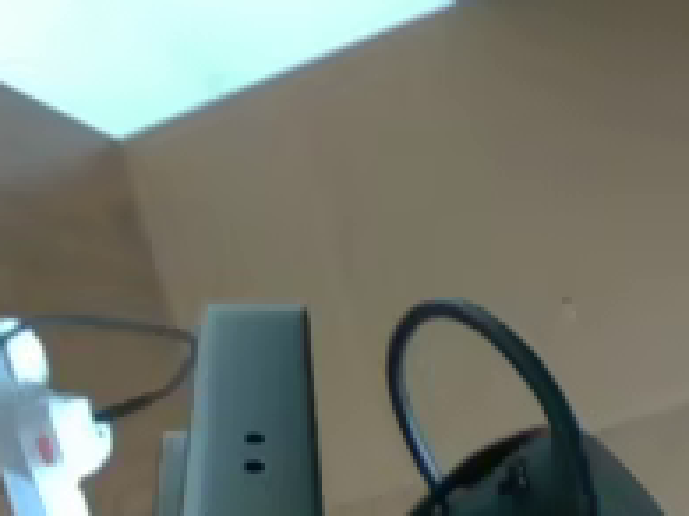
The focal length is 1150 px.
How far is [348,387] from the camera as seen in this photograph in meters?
1.068

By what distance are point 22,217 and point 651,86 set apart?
0.550 metres

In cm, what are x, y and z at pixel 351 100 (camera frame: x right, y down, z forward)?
(0.4, -14.6, 109.6)

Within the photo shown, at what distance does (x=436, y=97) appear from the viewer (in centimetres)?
107.6

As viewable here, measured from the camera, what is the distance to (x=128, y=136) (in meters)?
1.141

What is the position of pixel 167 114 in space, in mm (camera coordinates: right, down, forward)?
(-173, -137, 1118)

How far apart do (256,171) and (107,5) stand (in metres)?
0.309

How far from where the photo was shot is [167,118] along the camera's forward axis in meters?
1.129

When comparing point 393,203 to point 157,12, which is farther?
point 393,203

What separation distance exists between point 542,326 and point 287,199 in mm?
266

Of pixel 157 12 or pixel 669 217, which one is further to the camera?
pixel 669 217

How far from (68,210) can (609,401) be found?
1.621 ft

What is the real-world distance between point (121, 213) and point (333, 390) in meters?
0.259

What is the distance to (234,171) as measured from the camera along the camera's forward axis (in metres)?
1.117

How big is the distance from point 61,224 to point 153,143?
23.1 centimetres

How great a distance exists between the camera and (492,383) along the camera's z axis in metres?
1.034

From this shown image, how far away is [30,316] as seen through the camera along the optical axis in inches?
31.55

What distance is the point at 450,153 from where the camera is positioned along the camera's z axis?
1.068 metres

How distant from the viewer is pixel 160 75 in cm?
101.2

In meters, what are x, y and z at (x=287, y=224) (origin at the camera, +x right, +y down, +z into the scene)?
(-0.056, -0.031, 1.098)
